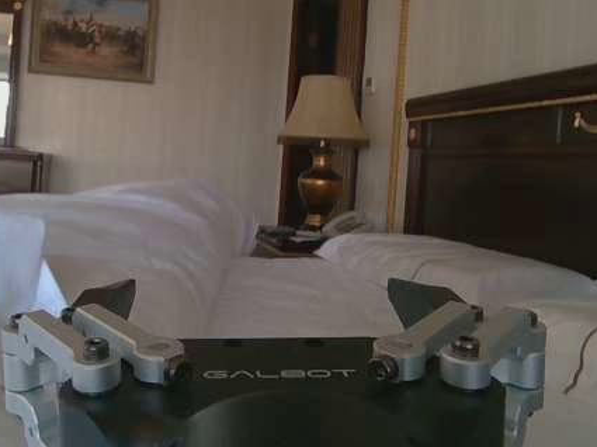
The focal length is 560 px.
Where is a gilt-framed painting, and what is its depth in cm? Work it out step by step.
Pixel: (92, 30)
Edge pixels: (33, 25), (154, 36)
Apparent span = sqrt((154 - 33)^2 + (36 - 25)^2) = 121 px
True span ≈ 76.1 cm
Distance from the camera = focal length * true span / apparent span = 560 * 76.1 / 121 = 352.2 cm
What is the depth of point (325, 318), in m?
1.164
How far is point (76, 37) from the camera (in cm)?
352.3
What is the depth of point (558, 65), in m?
1.531
